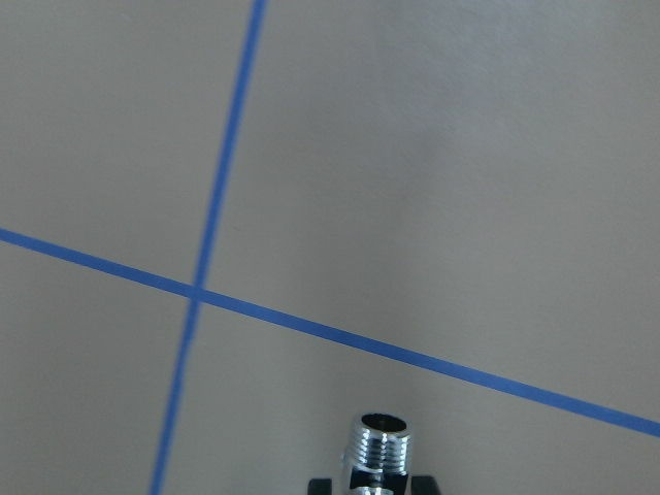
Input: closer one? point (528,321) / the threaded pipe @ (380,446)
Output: That would be the threaded pipe @ (380,446).
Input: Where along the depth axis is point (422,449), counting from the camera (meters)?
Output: I'd say 0.350 m.
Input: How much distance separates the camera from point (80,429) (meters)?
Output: Looks like 0.394 m.
